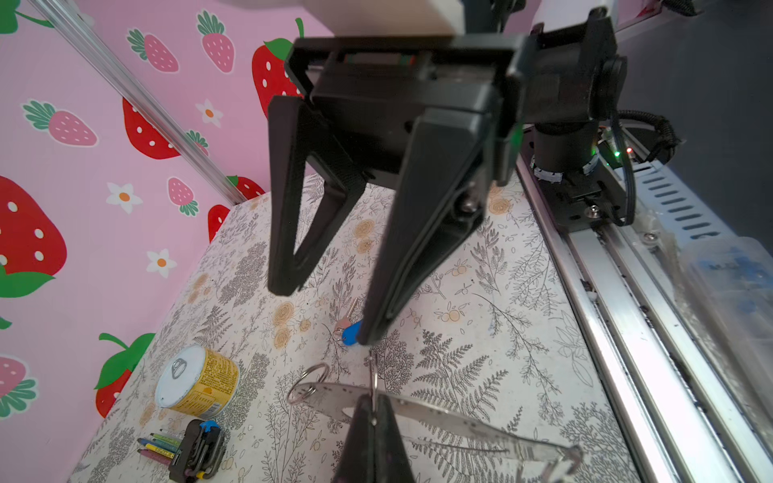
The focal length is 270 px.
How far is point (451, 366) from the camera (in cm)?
26.9
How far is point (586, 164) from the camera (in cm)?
31.9
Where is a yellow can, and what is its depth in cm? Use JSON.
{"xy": [197, 384], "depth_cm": 32.8}
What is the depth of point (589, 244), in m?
0.28
